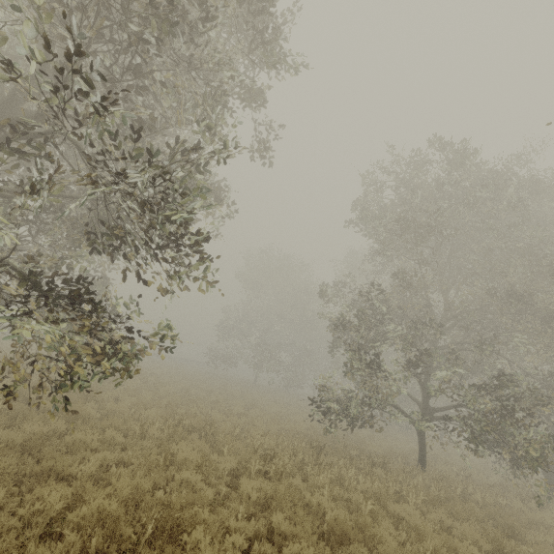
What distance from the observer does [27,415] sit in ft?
24.5

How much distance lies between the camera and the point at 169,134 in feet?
38.4

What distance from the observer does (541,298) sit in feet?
36.8

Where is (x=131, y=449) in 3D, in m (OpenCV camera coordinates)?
(-3.66, 4.36, 7.65)

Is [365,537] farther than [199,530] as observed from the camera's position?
Yes

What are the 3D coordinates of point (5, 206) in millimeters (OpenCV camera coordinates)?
(-6975, -1790, 7991)

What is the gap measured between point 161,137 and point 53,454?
10.7m

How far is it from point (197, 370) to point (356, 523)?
32.6 meters

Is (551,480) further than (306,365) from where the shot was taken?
No

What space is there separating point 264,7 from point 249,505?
10245 mm

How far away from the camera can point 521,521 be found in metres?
9.23

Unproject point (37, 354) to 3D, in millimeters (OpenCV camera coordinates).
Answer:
(-4203, 1369, 5373)

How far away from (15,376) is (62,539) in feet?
8.06

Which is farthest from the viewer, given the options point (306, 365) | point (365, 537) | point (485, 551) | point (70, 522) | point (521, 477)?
point (306, 365)

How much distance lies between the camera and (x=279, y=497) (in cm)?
611

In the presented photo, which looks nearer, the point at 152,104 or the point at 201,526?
the point at 201,526

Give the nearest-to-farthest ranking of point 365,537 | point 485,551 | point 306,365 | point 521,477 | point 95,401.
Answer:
point 365,537
point 485,551
point 95,401
point 521,477
point 306,365

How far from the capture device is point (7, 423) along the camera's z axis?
7.23m

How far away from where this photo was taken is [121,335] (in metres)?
6.67

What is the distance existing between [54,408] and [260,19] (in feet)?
34.1
